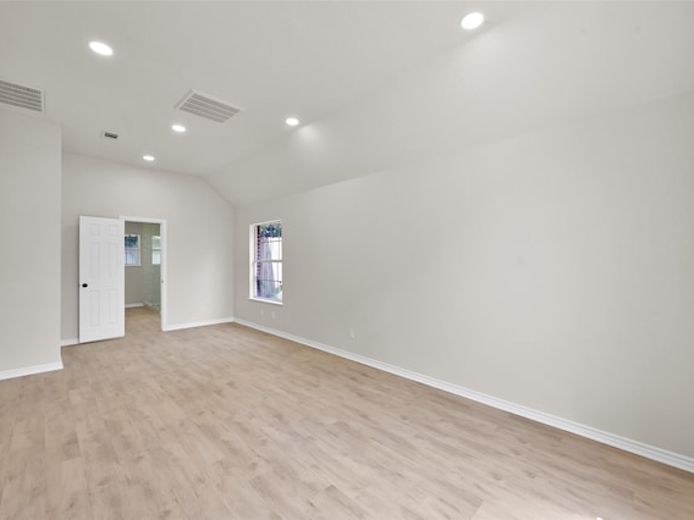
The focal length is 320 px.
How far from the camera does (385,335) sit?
3.98m

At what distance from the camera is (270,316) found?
594 cm

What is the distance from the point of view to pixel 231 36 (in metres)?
2.38

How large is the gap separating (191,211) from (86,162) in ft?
5.75

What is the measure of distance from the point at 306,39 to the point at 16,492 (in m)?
3.46

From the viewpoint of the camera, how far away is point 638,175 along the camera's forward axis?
2272 mm

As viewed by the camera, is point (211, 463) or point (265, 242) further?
point (265, 242)

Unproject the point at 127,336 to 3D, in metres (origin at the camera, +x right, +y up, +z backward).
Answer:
(-3.90, -1.36, -5.74)

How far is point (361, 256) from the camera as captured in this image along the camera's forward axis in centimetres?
429

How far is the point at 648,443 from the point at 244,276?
20.3 feet

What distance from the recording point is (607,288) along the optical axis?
240 cm

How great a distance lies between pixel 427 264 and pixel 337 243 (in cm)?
149

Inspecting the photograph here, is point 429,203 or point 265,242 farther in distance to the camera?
point 265,242

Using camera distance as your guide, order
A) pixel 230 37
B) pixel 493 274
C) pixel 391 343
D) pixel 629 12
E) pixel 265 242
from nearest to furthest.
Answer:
pixel 629 12
pixel 230 37
pixel 493 274
pixel 391 343
pixel 265 242

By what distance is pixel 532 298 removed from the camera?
2.79 meters

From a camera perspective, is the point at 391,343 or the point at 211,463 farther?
the point at 391,343

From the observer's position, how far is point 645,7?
1844 mm

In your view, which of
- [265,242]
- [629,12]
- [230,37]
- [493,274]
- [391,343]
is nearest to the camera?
[629,12]

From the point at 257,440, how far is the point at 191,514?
0.74 m

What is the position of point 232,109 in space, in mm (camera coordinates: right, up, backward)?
(-1261, 1668, -3559)

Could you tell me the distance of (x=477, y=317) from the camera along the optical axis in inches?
124

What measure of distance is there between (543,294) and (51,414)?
14.5ft

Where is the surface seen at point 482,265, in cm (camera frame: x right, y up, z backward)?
(131, -5, -311)
